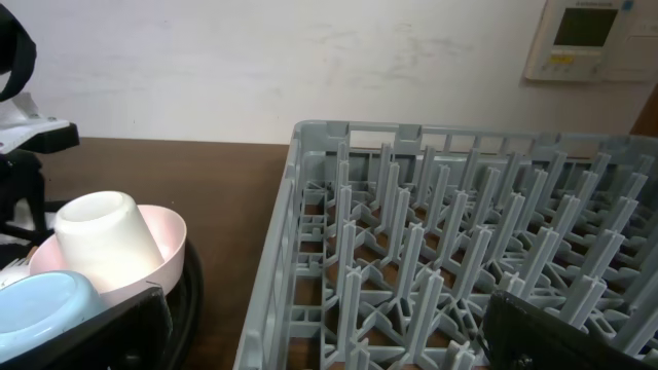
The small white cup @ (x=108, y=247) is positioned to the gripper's left.
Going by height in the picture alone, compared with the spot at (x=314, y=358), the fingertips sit higher.
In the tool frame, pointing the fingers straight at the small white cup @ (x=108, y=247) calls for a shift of 0.174 m left and 0.084 m down.
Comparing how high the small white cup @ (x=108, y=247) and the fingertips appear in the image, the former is higher.
